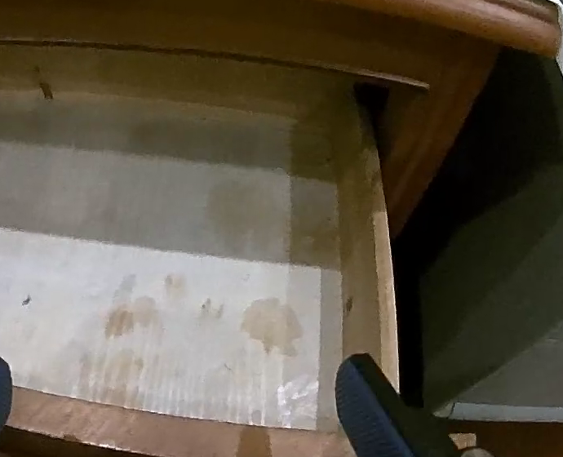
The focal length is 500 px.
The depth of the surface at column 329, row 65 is 27 cm.
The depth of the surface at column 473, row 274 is 43 cm.
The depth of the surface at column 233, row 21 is 24 cm.
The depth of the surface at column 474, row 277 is 43 cm.
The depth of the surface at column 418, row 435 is 9 cm.
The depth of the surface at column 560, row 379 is 40 cm.
